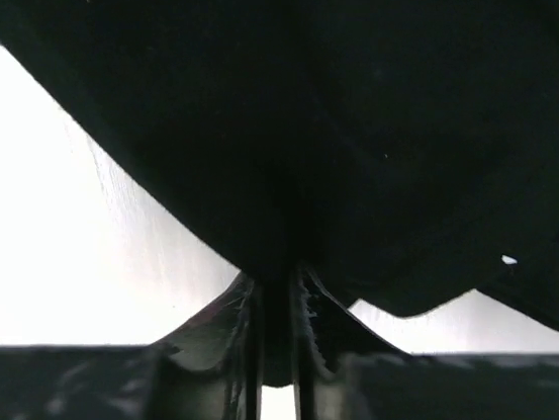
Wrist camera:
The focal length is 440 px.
[INFO] the spot at pixel column 145, row 100 distance from lens: 12.6 centimetres.
[INFO] the spot at pixel column 303, row 112 depth: 13.4 centimetres.
[INFO] the spot at pixel column 536, row 302 z distance from camera: 15.1 centimetres.
[INFO] point-to-point distance the spot at pixel column 218, row 43–the spot at pixel column 337, row 111: 4.0 centimetres.
[INFO] spatial distance the spot at pixel column 145, row 100 to the spot at pixel column 303, row 112: 4.7 centimetres.
[INFO] the spot at pixel column 337, row 111 depth estimate: 13.3 centimetres.
[INFO] est. distance the spot at pixel column 357, row 47 to the spot at pixel column 536, row 302: 10.8 centimetres.
